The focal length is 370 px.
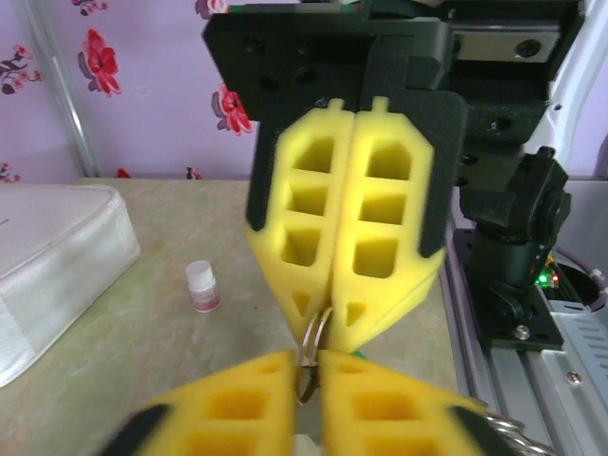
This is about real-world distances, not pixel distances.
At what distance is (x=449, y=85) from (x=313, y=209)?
0.202 feet

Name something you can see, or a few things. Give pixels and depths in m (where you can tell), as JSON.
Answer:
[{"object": "keyring", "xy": [314, 332]}, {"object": "small white-capped vial", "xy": [200, 285], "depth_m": 0.385}]

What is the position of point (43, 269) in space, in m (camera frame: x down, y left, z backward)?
(0.040, 0.251, -0.356)

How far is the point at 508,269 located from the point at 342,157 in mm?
335

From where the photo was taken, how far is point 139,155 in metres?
0.80

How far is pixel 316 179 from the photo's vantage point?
0.10m

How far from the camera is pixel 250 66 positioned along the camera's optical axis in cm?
11.5

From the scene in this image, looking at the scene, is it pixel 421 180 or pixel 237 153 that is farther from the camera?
pixel 237 153

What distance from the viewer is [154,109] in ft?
2.44

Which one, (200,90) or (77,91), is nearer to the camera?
(200,90)

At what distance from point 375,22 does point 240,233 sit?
18.26 inches

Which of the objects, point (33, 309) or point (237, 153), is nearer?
point (33, 309)

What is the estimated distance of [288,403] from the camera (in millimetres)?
66

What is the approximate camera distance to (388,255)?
96 mm

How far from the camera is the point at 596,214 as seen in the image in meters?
0.55

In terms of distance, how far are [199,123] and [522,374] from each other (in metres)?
0.67

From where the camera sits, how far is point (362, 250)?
97 millimetres

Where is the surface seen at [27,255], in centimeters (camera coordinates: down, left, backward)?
(2.6, 26.6, -35.4)
